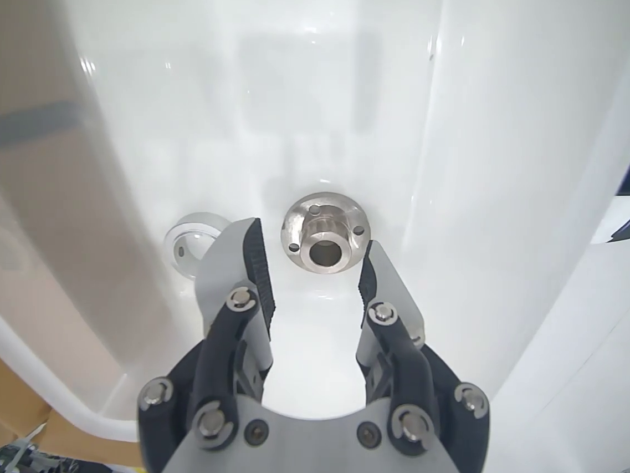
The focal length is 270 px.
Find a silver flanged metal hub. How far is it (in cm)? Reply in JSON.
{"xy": [324, 229], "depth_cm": 14.3}
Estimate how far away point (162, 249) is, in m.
0.177
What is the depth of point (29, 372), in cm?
10.3
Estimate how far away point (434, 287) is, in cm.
19.5
